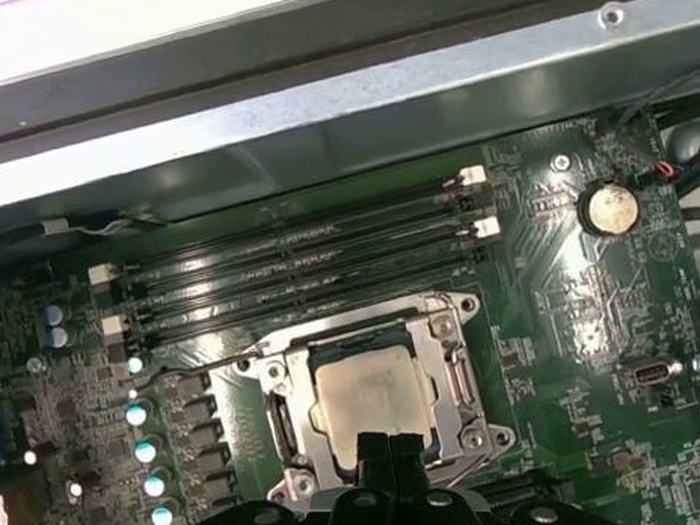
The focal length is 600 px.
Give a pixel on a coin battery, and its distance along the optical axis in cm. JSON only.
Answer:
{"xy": [610, 208], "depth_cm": 23.8}

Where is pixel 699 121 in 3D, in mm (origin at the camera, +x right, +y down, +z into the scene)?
(154, -62, 258)

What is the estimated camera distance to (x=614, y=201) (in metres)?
0.238

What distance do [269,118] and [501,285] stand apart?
17.0 centimetres

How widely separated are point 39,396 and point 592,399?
0.225 metres

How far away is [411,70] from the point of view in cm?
9.5

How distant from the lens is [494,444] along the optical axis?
0.244 metres

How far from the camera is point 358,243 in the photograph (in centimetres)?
24.3

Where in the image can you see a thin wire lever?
[225,362]

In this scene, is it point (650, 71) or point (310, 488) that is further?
point (310, 488)

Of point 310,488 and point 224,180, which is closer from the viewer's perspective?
point 224,180

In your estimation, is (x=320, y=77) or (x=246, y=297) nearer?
(x=320, y=77)

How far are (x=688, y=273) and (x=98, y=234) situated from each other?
0.779 feet

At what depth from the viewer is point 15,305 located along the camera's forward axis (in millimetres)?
245

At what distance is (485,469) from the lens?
24.6 cm

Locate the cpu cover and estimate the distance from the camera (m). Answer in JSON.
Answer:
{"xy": [282, 418], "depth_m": 0.242}

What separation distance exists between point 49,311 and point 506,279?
0.183 m

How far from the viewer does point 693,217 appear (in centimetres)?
25.7

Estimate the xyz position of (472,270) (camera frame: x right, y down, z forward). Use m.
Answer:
(0.050, 0.003, 0.244)

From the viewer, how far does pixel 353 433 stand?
238 millimetres
